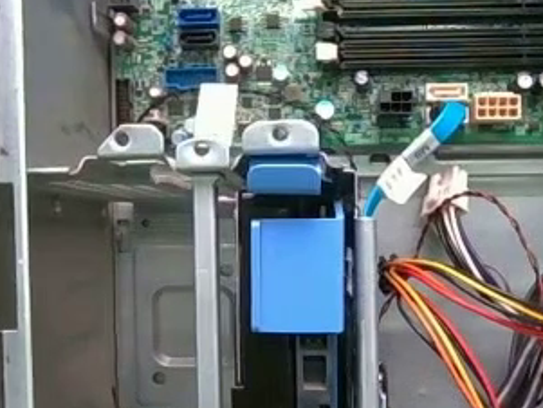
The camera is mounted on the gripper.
* **pixel (x=127, y=262) z distance from camera:** 32 cm
* **the disk at (x=298, y=277) z-depth:** 16 cm
* **pixel (x=484, y=268)–pixel (x=239, y=277) distance:** 14 cm
* **pixel (x=121, y=242) depth value:** 32 cm
* **measured depth of pixel (x=340, y=385):** 17 cm
* **pixel (x=55, y=396) distance to camera:** 23 cm
